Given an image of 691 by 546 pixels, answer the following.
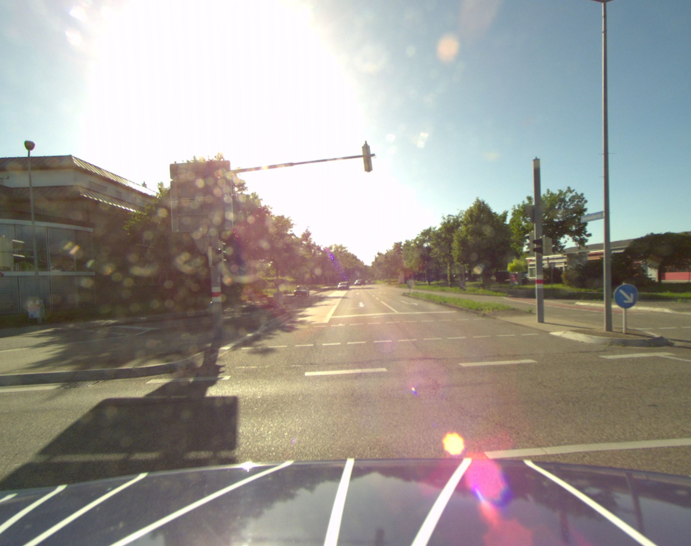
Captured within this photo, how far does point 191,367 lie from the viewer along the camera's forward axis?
23.8 feet

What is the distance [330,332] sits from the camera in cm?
1211

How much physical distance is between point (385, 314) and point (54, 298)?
22340 millimetres

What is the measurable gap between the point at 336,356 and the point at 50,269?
2459 cm

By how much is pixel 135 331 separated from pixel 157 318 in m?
5.26

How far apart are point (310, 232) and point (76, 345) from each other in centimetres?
4280

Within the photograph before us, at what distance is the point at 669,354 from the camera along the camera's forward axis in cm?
728

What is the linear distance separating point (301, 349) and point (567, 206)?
37.5 metres

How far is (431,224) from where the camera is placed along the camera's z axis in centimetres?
5755

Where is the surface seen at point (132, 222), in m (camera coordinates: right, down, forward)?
(-15.50, -3.63, 25.60)

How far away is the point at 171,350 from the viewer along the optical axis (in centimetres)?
988

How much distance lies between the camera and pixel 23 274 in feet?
72.5

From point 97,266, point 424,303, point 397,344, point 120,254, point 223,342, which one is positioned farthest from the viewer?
point 120,254

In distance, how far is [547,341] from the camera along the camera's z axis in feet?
29.7

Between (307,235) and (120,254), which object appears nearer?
(120,254)

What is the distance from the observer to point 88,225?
25795 millimetres

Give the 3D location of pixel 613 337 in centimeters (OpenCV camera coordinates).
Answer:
(675, 164, 851)

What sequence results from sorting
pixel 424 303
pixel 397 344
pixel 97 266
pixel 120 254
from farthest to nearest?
1. pixel 120 254
2. pixel 97 266
3. pixel 424 303
4. pixel 397 344

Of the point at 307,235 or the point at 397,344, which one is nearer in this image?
the point at 397,344

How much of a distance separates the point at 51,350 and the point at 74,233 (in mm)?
17969

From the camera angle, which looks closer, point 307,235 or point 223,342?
point 223,342

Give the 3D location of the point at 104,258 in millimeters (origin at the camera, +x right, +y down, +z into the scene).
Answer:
(-19226, -1068, 27956)

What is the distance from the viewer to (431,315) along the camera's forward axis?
1632 centimetres
